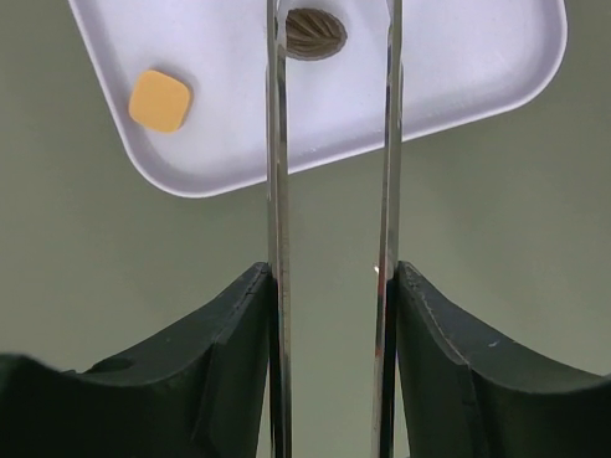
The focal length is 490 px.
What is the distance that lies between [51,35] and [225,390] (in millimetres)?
228

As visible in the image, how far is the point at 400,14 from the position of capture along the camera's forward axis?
228 mm

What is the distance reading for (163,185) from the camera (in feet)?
0.819

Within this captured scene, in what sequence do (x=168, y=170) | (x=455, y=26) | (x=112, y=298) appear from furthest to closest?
(x=112, y=298) → (x=168, y=170) → (x=455, y=26)

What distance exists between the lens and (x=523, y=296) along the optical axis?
10.54 inches

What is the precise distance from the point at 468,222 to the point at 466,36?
9.5 cm

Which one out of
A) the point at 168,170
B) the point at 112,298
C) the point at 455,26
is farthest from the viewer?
the point at 112,298

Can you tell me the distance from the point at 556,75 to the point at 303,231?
15.2cm

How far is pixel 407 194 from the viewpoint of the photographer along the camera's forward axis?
0.255m

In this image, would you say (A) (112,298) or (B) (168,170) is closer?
(B) (168,170)

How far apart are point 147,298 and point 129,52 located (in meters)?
0.133

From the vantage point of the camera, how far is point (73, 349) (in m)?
0.292

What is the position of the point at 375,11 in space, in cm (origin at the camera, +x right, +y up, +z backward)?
(3.4, 10.5, -22.9)

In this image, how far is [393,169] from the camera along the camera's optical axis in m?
0.248

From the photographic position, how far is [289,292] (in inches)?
10.79

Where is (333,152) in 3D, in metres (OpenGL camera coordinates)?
(0.014, 0.039, -0.245)

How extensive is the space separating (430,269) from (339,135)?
89 millimetres

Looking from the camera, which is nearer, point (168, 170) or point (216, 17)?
point (216, 17)

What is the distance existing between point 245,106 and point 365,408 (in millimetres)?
190

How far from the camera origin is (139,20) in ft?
0.776

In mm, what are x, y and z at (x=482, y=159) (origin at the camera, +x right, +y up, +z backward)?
(92, 36, -247)

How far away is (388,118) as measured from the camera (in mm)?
242
